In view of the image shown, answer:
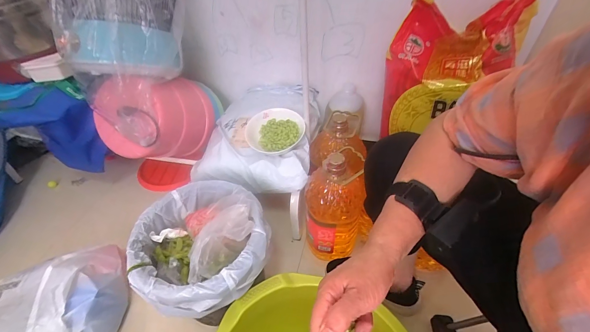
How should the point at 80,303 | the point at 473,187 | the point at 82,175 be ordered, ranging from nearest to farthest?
1. the point at 473,187
2. the point at 80,303
3. the point at 82,175

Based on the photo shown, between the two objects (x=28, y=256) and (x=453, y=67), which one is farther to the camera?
(x=28, y=256)

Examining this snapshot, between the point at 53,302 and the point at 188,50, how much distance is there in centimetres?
87.9

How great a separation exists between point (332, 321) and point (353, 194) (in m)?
0.458

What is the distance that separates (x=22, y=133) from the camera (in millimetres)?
1084

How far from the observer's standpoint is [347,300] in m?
0.262

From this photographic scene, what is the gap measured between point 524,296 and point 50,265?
2.909ft

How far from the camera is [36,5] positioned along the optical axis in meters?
0.901

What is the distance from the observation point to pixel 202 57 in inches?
42.32

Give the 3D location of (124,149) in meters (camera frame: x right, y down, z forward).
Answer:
(-0.506, -0.049, 0.814)

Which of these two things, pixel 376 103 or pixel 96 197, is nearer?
pixel 376 103

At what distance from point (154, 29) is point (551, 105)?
834 millimetres

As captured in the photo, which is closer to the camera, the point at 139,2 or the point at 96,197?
the point at 139,2

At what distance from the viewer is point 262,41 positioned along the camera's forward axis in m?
0.912

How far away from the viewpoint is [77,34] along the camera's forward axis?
2.192 ft

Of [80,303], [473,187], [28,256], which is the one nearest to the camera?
[473,187]

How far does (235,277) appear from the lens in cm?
51.0

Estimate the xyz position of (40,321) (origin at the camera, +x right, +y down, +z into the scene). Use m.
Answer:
(-0.553, 0.338, 0.595)

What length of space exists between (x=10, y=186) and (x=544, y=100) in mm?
1643

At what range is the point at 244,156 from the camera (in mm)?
806

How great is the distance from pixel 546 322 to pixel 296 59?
0.953 m

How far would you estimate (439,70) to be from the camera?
685mm

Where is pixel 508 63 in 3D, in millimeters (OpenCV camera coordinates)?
(492, -236, 632)
